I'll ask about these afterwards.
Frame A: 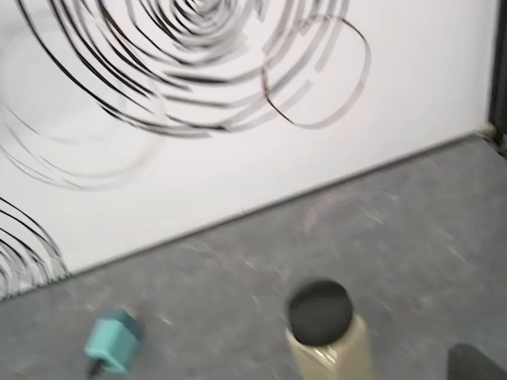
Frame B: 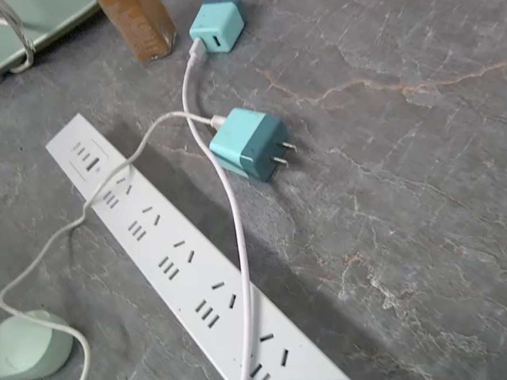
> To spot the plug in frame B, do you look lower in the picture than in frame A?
no
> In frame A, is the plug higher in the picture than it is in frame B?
no
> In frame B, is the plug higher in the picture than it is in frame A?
yes
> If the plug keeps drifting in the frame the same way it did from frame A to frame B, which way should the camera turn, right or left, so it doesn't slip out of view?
right
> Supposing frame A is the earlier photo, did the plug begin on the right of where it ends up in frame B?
no
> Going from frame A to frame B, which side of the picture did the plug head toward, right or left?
right
